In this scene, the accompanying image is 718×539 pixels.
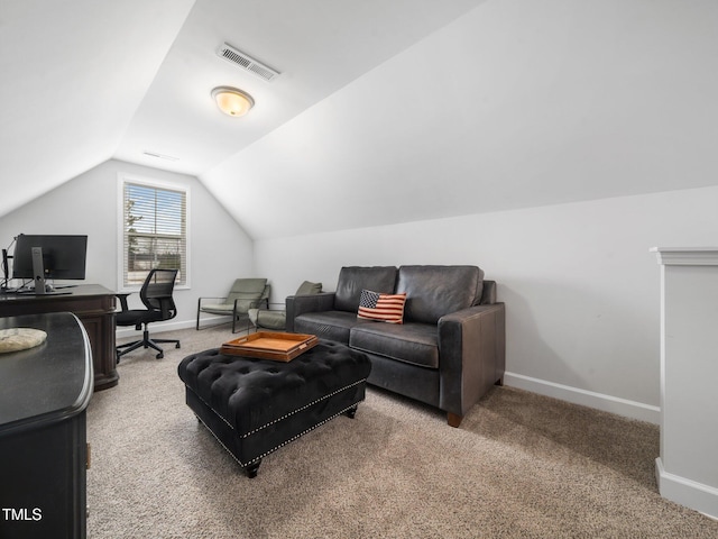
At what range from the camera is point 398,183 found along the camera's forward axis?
293 centimetres

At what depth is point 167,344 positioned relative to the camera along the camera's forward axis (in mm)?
3727

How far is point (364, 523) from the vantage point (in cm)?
116

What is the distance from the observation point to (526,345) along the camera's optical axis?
243cm

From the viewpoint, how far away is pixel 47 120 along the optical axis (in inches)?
75.8

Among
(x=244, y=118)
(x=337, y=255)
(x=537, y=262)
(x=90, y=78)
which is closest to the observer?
(x=90, y=78)

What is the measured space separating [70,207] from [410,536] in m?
4.98

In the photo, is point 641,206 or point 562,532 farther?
point 641,206

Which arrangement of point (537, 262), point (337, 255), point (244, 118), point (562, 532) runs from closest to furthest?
point (562, 532)
point (537, 262)
point (244, 118)
point (337, 255)

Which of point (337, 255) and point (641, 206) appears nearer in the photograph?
point (641, 206)

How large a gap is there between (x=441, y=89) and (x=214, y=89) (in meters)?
1.84

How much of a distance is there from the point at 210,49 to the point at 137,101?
1.12 m

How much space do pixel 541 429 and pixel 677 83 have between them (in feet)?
6.84

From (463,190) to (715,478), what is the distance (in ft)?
7.28

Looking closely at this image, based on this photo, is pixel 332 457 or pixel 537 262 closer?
pixel 332 457

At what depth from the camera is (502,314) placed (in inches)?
96.7

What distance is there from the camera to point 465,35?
1.75 m

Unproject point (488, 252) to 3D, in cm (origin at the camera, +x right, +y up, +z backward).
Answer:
(121, 16, -269)

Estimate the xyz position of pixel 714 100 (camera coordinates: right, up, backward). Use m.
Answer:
(1.85, 0.88, -1.50)

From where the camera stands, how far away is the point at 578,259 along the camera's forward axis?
220cm

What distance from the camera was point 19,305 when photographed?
84.2 inches

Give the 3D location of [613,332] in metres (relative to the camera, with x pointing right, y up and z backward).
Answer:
(1.81, -0.45, -2.06)

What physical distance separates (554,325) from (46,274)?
14.9 ft
